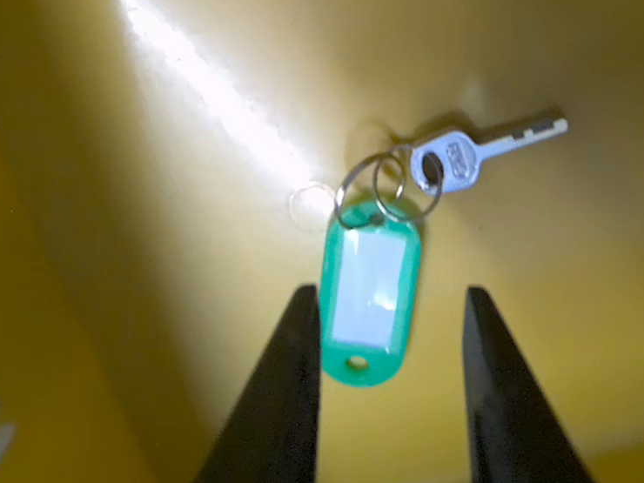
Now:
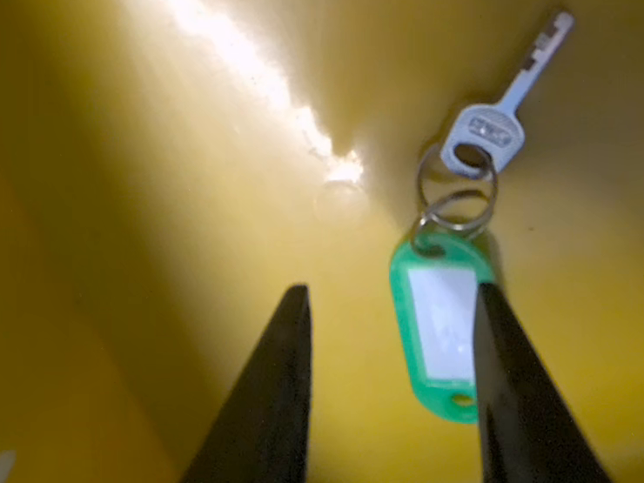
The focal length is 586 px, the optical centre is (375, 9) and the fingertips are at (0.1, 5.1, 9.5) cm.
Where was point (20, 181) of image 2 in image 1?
[26, 182]
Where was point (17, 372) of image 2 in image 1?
[17, 349]
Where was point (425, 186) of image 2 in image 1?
[378, 179]
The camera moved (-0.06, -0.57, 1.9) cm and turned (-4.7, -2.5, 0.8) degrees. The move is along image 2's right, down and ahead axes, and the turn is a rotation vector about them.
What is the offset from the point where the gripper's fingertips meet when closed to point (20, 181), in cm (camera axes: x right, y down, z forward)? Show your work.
Match in image 1: (26, 182)
Lens distortion: small
Without the rotation = (26, 182) rotated by (4.7, 2.5, -0.8) degrees = (68, 132)
Disparity in y = 132 − 181 = -49 px
Pixels from centre = 132 − 9 = 123 px
Depth = (focal length × move down − pixels from centre × move ahead) / disparity = (586 × (-0.57) − 123 × 1.9) / (-49) = (-334.02 − 233.7) / (-49) = -567.72 / (-49) = 11.6 cm
Right of the camera ≈ -7.0 cm
Down from the camera ≈ 3.2 cm
From the fingertips = (right, down, depth) − fingertips = (-7.0, 3.2, 11.6) − (0.1, 5.1, 9.5) = (-7.1, -1.9, 2.1) cm
Between the fingers? no
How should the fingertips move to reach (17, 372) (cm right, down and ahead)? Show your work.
Match in image 1: (17, 349)
Lens distortion: small
Without the rotation = (17, 349) rotated by (4.7, 2.5, -0.8) degrees = (69, 285)
Disparity in y = 285 − 372 = -87 px
Pixels from centre = 285 − 9 = 276 px
Depth = (focal length × move down − pixels from centre × move ahead) / disparity = (586 × (-0.57) − 276 × 1.9) / (-87) = (-334.02 − 524.4) / (-87) = -858.42 / (-87) = 9.9 cm
Right of the camera ≈ -6.0 cm
Down from the camera ≈ 5.7 cm
From the fingertips = (right, down, depth) − fingertips = (-6.0, 5.7, 9.9) − (0.1, 5.1, 9.5) = (-6.1, 0.6, 0.4) cm
Between the fingers? no
